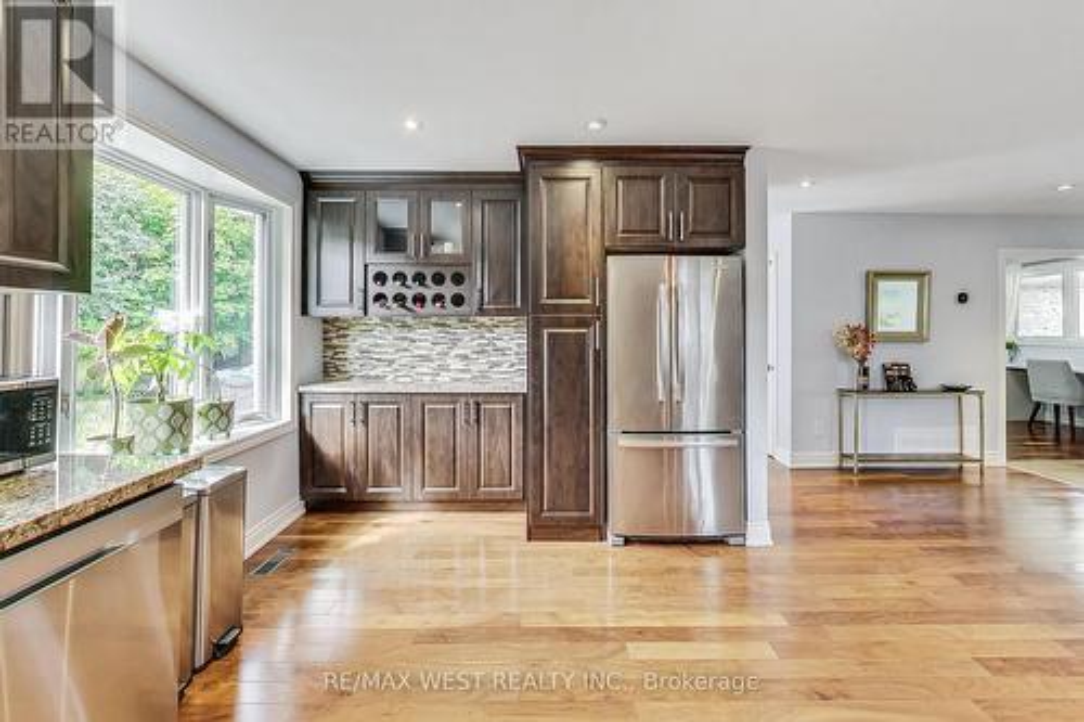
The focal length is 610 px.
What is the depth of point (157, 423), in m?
2.412
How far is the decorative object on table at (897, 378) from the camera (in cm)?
566.0
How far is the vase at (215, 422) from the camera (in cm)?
321.6
